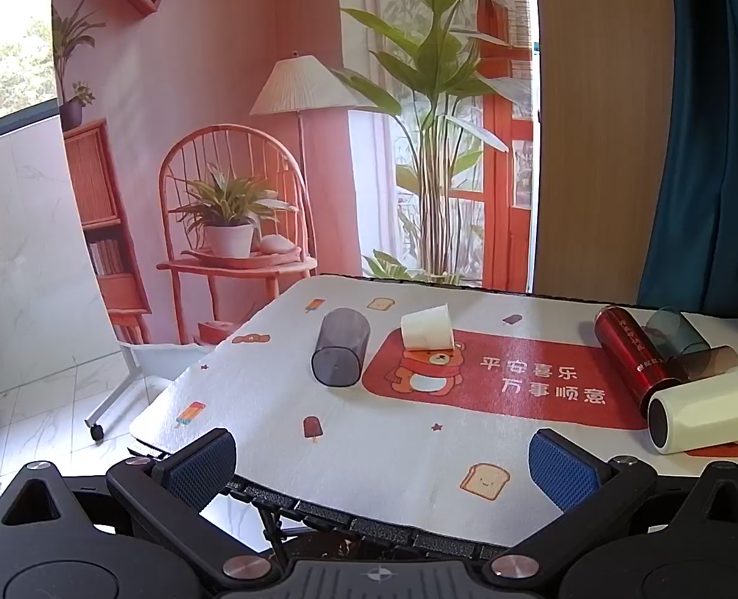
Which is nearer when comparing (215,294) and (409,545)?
(409,545)

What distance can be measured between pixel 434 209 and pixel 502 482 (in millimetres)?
678

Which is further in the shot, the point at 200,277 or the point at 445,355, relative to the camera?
the point at 200,277

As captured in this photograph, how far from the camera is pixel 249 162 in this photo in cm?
100.3

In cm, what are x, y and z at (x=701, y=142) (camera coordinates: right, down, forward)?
(50.6, -25.1, 53.2)

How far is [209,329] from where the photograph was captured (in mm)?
1246

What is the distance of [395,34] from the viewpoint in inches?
32.19

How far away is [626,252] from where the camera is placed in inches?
29.66

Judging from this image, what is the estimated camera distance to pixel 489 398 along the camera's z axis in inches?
20.82

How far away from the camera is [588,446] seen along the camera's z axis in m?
0.434

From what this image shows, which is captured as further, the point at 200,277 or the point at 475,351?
the point at 200,277

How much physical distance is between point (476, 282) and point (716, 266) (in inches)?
21.17

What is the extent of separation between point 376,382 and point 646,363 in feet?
1.124

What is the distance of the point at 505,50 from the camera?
790mm

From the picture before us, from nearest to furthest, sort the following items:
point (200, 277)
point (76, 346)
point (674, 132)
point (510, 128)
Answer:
point (674, 132)
point (510, 128)
point (200, 277)
point (76, 346)

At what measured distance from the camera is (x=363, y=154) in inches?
37.39

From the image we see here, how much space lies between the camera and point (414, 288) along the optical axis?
32.69 inches

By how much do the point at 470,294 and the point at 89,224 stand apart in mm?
1092

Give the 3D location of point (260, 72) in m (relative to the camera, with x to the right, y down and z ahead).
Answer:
(-0.241, -0.504, 0.901)

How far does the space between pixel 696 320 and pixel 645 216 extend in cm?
20.6

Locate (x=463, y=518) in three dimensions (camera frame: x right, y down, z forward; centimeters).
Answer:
(8.5, 19.9, 37.7)

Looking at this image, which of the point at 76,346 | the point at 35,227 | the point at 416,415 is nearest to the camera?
the point at 416,415

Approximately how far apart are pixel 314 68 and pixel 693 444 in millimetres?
939
